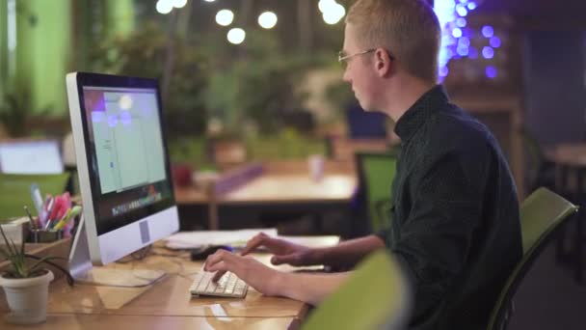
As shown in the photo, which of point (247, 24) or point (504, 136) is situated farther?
point (247, 24)

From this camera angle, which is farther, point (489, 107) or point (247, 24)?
point (247, 24)

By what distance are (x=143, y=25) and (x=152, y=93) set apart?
12.0 ft

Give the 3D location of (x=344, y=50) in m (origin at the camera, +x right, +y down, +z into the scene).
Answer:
(0.13, -0.29, 1.89)

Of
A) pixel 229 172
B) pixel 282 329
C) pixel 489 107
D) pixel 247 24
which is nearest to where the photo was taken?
pixel 282 329

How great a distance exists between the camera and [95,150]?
1807 mm

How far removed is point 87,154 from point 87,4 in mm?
7421

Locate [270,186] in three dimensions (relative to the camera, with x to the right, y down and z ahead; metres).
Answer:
(-0.14, 0.13, 4.58)

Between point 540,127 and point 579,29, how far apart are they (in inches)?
52.0

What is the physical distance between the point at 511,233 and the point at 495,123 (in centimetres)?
701

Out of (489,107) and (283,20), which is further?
(283,20)

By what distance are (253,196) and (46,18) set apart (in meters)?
5.27

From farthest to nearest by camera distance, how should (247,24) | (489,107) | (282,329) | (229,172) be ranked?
(247,24) → (489,107) → (229,172) → (282,329)

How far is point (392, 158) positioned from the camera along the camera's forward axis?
420 centimetres

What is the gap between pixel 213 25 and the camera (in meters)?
9.81

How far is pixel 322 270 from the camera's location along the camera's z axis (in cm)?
212

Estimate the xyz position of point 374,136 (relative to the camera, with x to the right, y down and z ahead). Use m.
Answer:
(0.99, -0.35, 9.02)

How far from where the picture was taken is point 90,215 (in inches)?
69.2

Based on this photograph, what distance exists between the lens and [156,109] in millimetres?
2225

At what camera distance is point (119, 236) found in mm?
1879

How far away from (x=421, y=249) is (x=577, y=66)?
29.1 ft

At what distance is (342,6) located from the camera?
2.90 metres

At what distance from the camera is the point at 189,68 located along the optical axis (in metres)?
5.26
